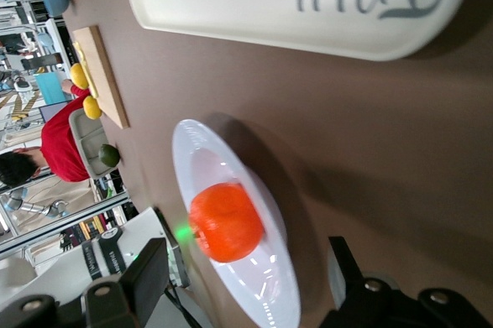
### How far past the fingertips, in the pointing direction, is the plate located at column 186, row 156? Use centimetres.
Roughly 18.9 centimetres.

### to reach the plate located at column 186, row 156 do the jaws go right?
No.

